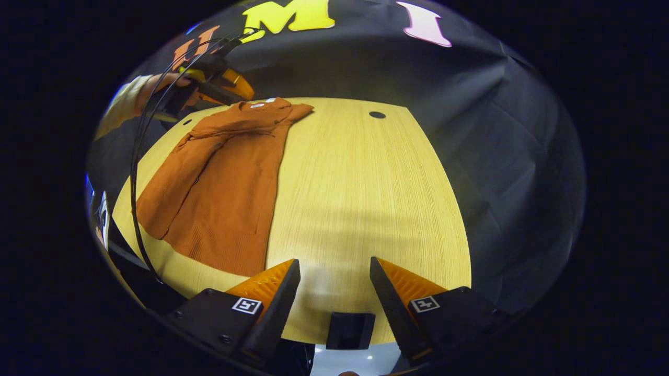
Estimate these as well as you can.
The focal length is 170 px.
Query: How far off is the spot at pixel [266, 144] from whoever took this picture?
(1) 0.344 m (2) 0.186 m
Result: (1)
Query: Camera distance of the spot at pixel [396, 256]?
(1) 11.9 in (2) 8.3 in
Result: (2)
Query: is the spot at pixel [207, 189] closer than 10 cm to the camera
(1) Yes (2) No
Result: (2)
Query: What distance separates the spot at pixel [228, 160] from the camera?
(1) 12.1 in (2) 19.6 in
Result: (1)
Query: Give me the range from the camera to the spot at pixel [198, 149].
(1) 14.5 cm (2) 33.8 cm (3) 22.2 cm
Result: (2)
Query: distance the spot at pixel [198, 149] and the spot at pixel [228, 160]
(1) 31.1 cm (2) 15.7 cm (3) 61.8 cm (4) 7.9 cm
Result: (2)
